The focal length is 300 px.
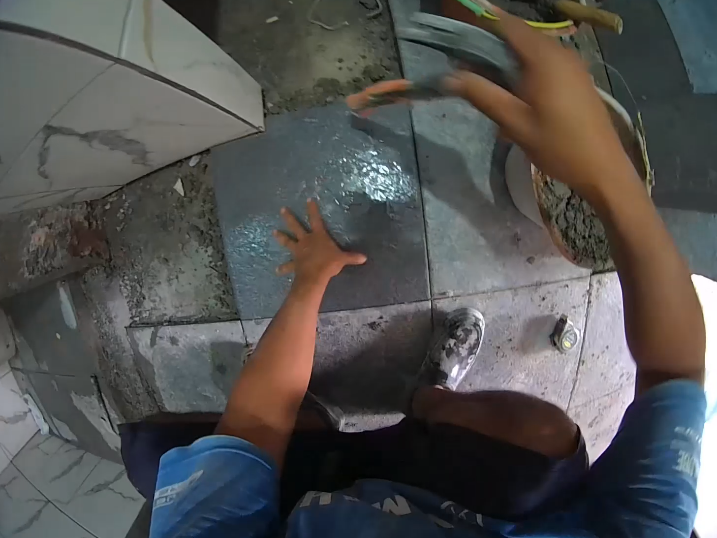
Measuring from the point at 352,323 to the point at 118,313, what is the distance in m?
0.655

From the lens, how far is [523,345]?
59.8 centimetres

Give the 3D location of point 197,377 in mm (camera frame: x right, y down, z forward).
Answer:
(-411, 272, 657)

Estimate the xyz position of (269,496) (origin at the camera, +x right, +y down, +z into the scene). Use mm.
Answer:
(-79, 195, 198)

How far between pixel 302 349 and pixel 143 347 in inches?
23.69

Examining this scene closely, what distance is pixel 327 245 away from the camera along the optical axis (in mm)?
477

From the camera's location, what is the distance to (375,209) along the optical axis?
55.1 cm

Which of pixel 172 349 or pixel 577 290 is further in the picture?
pixel 172 349

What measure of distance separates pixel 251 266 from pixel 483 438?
1.668ft

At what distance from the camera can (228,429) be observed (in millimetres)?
265

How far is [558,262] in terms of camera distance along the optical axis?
548 millimetres

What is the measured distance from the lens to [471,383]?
62.4 centimetres

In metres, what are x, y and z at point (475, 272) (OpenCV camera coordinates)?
(0.230, 0.006, 0.567)

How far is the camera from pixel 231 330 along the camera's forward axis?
620 millimetres

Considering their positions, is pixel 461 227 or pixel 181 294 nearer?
pixel 461 227

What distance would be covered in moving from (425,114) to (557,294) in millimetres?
477

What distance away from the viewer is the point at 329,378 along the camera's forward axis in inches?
25.04

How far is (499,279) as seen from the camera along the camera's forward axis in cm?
56.8

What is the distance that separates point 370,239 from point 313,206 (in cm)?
12.3

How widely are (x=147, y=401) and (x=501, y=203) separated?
3.449ft
